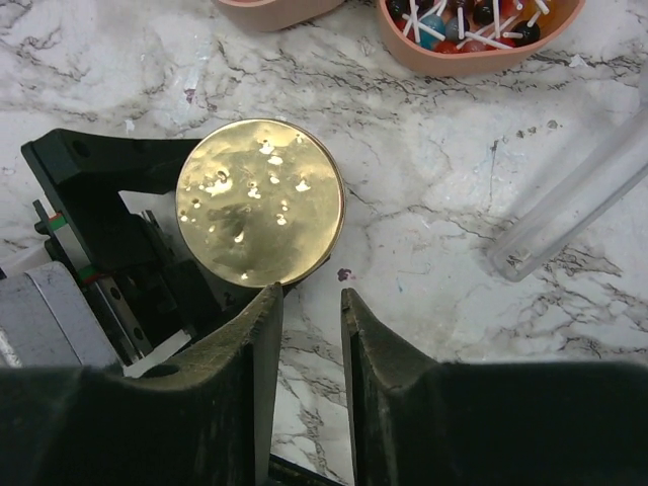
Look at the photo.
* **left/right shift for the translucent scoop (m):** 0.180 right
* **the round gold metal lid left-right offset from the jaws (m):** 0.026 left
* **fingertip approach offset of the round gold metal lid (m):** 0.059
